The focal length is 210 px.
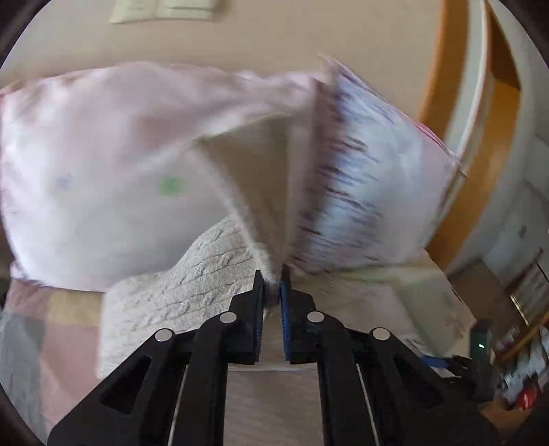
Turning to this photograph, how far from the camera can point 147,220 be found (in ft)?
0.90

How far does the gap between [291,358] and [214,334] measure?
0.096ft

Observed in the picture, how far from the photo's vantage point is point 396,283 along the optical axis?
17.37 inches

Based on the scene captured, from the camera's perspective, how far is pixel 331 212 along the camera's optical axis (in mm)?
370

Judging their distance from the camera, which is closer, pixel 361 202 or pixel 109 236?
pixel 109 236

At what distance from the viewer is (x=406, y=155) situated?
0.32 meters

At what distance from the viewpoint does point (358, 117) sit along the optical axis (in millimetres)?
280

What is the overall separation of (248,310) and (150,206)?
253 millimetres

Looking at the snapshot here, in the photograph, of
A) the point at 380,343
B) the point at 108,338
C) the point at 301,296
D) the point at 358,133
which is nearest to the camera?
the point at 380,343

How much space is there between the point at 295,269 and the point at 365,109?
1.039ft

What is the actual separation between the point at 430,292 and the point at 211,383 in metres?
0.63

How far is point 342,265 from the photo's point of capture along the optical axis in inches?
17.08

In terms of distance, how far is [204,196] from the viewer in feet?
0.93

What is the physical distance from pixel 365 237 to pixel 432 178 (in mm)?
213

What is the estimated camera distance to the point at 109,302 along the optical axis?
0.789ft

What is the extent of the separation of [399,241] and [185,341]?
50.5cm

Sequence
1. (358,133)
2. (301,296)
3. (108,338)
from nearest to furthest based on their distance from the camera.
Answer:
(301,296) < (108,338) < (358,133)

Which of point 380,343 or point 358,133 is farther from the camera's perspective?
point 358,133

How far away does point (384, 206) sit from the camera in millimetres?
378

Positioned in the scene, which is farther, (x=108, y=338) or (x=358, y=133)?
(x=358, y=133)

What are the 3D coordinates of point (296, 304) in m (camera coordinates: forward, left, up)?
(0.090, -0.011, -0.033)

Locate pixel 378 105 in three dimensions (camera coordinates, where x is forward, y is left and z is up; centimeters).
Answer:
(26.8, -17.4, 20.4)

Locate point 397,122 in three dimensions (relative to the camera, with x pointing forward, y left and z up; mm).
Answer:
(285, -219, 189)
